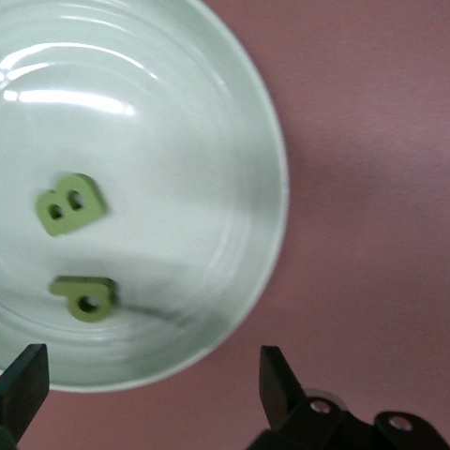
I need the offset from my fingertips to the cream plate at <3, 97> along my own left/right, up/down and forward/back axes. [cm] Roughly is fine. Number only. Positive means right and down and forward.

(-7, -12, 2)

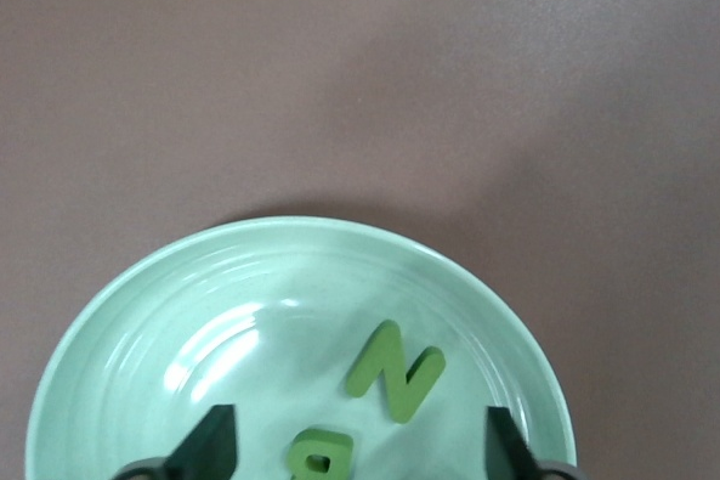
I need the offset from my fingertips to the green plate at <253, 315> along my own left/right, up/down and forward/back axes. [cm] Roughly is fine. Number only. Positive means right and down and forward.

(-4, -4, 2)

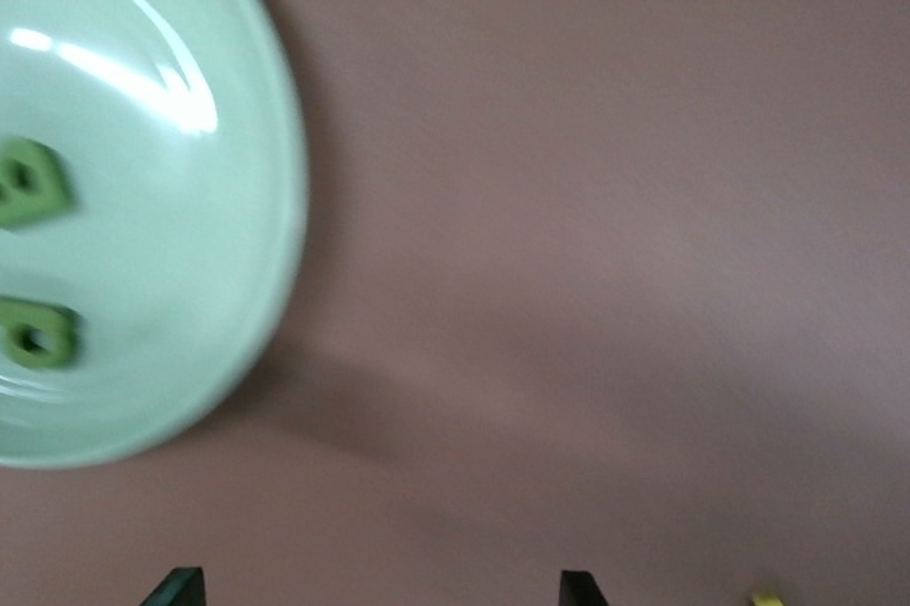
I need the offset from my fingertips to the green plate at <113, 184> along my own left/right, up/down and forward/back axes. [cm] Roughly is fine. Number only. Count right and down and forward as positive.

(-9, -12, 5)

